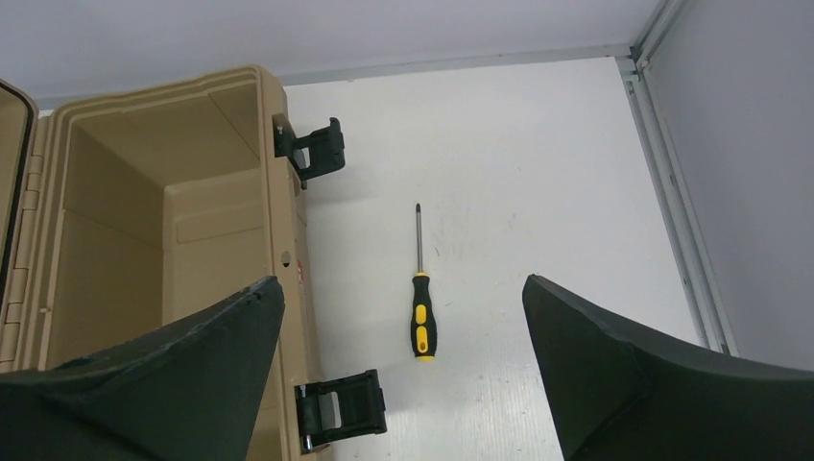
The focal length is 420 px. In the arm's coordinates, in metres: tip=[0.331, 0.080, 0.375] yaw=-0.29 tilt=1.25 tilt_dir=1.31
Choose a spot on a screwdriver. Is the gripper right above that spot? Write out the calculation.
Screwdriver: at (422, 326)
Spot straight below the gripper: (426, 357)
Offset right in the picture: about -0.003 m
Offset up in the picture: about 0.035 m
Picture right, in the arm's axes = (cos(yaw), sin(yaw)) = (cos(-0.29), sin(-0.29)) = (0.958, -0.286)
Picture up, in the arm's axes = (-sin(yaw), cos(yaw)) = (0.286, 0.958)
Move = offset right * picture right + offset up * picture up = -0.003 * (0.958, -0.286) + 0.035 * (0.286, 0.958) = (0.007, 0.034) m
Target = tip + move = (0.331, 0.080) + (0.007, 0.034) = (0.338, 0.114) m
Length of the move = sqrt(0.007^2 + 0.034^2) = 0.035 m
Lined up (within 0.02 m)? 0.035 >= 0.02, so no
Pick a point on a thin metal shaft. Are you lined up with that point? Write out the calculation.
Thin metal shaft: at (417, 204)
Spot straight below the gripper: (426, 357)
Offset right in the picture: about -0.010 m
Offset up in the picture: about 0.196 m
Picture right, in the arm's axes = (cos(yaw), sin(yaw)) = (cos(-0.29), sin(-0.29)) = (0.958, -0.286)
Picture up, in the arm's axes = (-sin(yaw), cos(yaw)) = (0.286, 0.958)
Move = offset right * picture right + offset up * picture up = -0.010 * (0.958, -0.286) + 0.196 * (0.286, 0.958) = (0.046, 0.191) m
Target = tip + move = (0.331, 0.080) + (0.046, 0.191) = (0.377, 0.271) m
Length of the move = sqrt(0.046^2 + 0.191^2) = 0.196 m
Lined up (within 0.02 m)? 0.196 >= 0.02, so no
